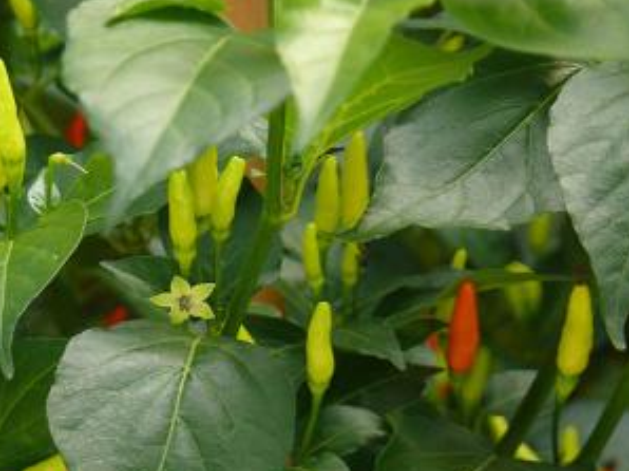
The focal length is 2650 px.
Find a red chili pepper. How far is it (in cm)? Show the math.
Pixel: (463, 330)
Endpoints: (459, 372), (469, 279)
Apparent span = √((469 - 459)² + (372 - 279)²) = 94 px
Real span ≈ 2.5 cm
Distance from the camera = focal length · real span / apparent span = 2650 · 2.5 / 94 = 70.5 cm
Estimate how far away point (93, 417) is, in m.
0.593
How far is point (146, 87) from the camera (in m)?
0.529
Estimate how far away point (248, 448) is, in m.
0.595
